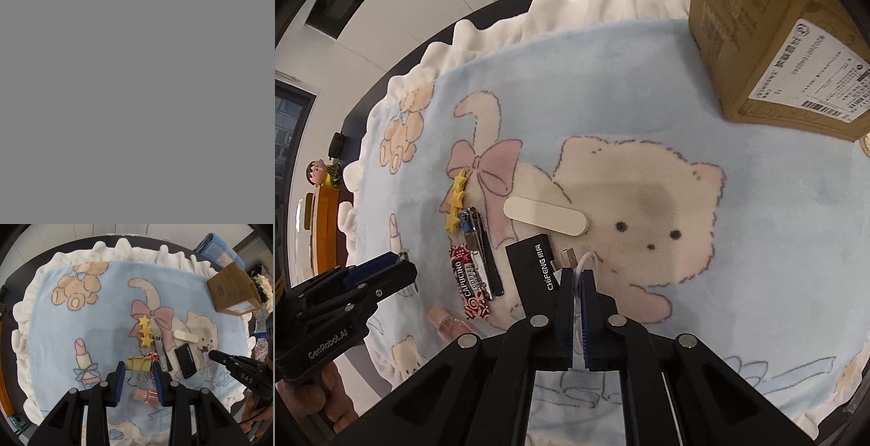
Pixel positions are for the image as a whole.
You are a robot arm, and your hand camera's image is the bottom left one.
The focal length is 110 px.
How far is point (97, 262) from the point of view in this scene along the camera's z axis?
163 mm

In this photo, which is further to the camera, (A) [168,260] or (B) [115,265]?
(A) [168,260]

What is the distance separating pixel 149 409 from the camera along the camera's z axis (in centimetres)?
15.1

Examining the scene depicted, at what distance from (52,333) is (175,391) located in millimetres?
190

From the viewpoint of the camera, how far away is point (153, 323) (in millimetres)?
174

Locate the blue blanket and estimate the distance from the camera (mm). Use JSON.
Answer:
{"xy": [102, 329], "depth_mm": 155}

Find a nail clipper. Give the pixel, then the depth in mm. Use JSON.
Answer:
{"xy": [161, 354], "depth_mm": 166}

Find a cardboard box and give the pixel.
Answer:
[233,290]

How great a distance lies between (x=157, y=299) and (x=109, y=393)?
0.558ft

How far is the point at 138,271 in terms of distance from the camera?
0.18 metres

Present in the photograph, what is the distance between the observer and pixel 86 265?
0.16m

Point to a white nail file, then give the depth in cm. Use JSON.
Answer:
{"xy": [186, 336], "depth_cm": 17.9}

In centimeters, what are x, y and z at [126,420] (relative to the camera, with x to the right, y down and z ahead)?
(-2.1, 14.6, 14.0)

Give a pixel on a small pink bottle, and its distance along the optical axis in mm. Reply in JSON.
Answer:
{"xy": [147, 396], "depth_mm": 141}

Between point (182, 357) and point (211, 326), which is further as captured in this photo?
point (211, 326)

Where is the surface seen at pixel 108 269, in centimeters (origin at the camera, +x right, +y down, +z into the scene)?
(-6.0, -13.0, 16.8)

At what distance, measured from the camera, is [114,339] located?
15.7 centimetres

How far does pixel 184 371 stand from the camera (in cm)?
16.9

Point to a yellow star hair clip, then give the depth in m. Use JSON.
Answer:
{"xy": [144, 330], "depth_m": 0.165}

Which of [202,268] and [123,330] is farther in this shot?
[202,268]

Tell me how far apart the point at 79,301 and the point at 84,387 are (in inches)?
5.55

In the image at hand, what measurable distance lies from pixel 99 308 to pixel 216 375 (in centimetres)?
29.3

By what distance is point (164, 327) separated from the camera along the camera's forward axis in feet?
0.58
